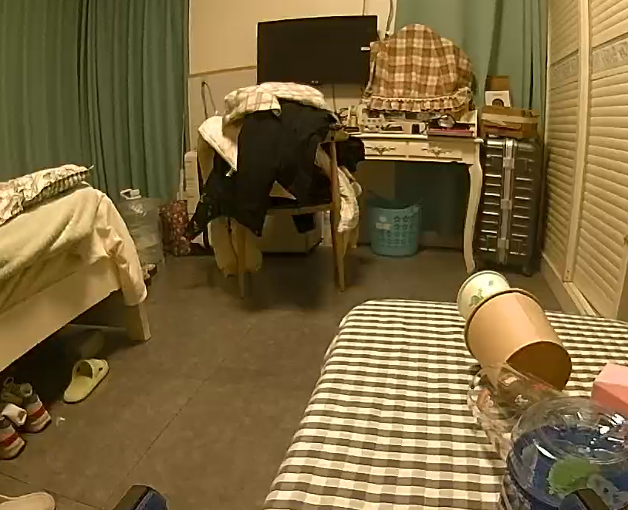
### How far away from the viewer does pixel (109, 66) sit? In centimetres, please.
From the viewpoint of this photo, pixel (109, 66) is 330.0cm away.

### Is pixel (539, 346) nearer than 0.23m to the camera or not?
no

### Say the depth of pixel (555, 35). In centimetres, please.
Pixel (555, 35) has a depth from the camera of 221.0cm.

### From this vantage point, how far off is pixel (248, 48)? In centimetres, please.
Pixel (248, 48) appears at a camera distance of 296.6cm.

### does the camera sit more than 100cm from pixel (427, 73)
yes

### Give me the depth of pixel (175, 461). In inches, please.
Seen from the camera, pixel (175, 461) lies at a depth of 42.3in.

